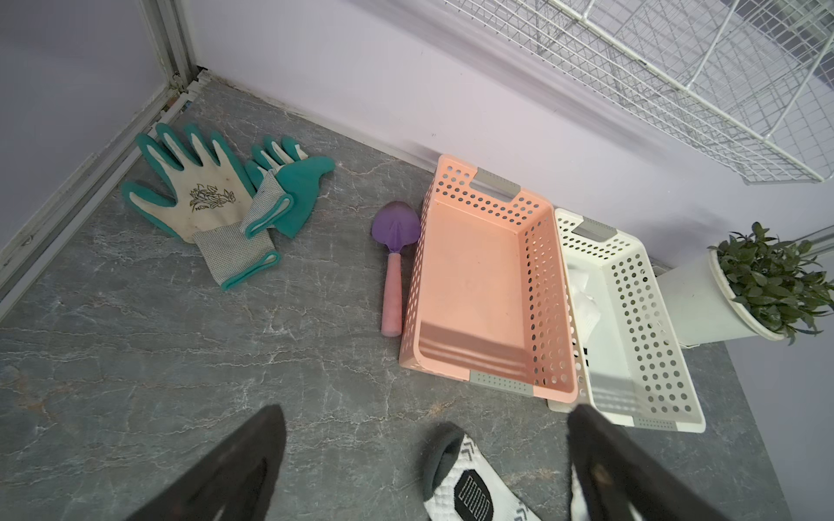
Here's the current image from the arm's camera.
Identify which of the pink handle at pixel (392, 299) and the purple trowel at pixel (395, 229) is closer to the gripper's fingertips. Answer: The pink handle
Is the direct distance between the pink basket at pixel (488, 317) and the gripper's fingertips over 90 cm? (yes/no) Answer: No
